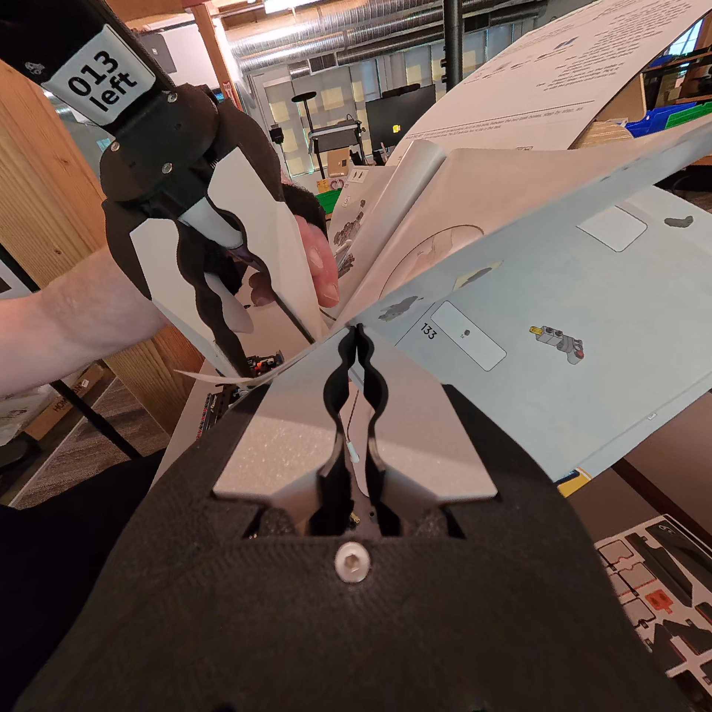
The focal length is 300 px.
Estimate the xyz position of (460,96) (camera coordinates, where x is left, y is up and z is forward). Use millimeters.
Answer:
(-122, 305, 351)

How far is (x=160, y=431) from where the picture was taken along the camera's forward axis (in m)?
1.759

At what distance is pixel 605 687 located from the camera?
38 millimetres

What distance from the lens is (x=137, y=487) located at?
1.715 ft

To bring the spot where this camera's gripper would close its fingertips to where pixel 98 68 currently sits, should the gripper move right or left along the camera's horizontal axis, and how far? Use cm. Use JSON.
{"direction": "left", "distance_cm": 11.5}

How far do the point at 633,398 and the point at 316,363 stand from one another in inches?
6.96

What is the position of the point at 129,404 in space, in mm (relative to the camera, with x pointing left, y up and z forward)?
(1571, -338, 2073)

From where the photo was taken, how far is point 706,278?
149 millimetres

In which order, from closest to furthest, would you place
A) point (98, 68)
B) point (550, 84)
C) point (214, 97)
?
point (98, 68) < point (214, 97) < point (550, 84)

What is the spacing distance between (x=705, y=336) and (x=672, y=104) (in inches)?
211.13

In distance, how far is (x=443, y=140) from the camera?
317mm

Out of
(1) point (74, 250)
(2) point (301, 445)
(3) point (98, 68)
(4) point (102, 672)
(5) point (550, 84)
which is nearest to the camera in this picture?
(4) point (102, 672)

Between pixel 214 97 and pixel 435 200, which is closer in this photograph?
pixel 214 97

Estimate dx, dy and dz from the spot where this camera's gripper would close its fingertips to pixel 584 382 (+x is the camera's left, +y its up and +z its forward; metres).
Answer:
(-0.130, -0.030, 0.019)

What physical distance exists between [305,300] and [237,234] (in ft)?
0.261

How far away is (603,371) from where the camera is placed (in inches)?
6.58

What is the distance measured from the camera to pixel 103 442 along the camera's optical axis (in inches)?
69.90

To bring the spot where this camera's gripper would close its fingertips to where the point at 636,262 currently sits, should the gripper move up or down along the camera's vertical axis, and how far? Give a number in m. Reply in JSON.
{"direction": "up", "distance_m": 0.035}

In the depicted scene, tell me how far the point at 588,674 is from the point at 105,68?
243 millimetres

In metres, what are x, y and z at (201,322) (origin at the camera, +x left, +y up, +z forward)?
(0.067, 0.014, 0.130)

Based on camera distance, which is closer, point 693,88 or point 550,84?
point 550,84

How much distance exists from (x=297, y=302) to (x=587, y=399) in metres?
0.170

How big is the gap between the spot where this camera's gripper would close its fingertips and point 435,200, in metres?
0.162

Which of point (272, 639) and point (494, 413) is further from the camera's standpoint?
point (494, 413)

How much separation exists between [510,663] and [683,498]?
401 mm

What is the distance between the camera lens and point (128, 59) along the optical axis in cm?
13.7

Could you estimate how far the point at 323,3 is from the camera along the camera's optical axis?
14.771 ft
